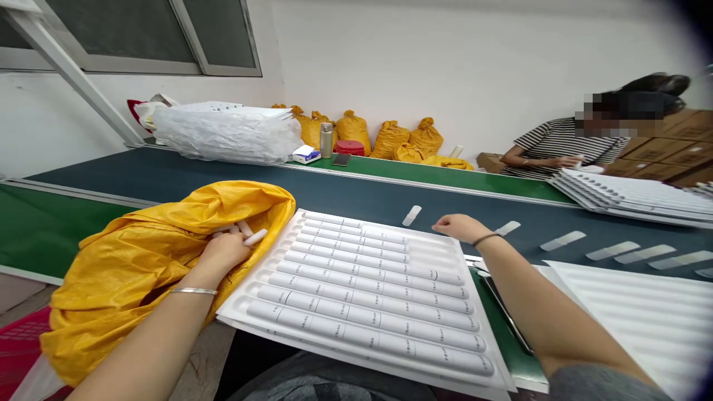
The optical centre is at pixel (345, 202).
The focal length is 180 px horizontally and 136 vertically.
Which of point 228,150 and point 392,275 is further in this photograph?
point 228,150

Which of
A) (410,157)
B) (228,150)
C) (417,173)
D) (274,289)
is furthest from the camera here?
(410,157)

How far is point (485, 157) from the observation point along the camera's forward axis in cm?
232.5

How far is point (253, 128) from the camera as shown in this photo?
2.127 feet

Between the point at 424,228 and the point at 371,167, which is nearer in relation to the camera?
the point at 424,228

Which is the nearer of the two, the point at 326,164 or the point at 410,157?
the point at 326,164

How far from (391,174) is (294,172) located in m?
0.488

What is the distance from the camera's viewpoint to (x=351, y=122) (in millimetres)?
2055

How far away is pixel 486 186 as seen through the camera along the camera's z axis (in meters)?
1.200

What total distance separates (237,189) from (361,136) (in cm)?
199.8

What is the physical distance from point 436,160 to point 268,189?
4.316 feet

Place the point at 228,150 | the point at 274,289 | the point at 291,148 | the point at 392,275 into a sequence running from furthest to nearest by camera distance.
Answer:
the point at 291,148 → the point at 228,150 → the point at 392,275 → the point at 274,289

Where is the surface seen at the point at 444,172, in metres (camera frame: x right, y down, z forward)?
(0.579, -0.229, 1.023)

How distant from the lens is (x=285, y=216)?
1.337 feet

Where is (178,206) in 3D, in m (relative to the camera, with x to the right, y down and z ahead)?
(-0.327, 0.012, 0.343)

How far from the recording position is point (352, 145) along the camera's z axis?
170.7cm

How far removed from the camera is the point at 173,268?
32.4cm

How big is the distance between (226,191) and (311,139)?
1755 millimetres

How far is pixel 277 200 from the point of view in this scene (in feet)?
1.490

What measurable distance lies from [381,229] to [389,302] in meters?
0.204

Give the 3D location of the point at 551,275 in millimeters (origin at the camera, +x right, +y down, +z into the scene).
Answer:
(473, 225, 401)

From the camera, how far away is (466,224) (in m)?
0.348

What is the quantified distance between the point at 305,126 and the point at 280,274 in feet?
6.717
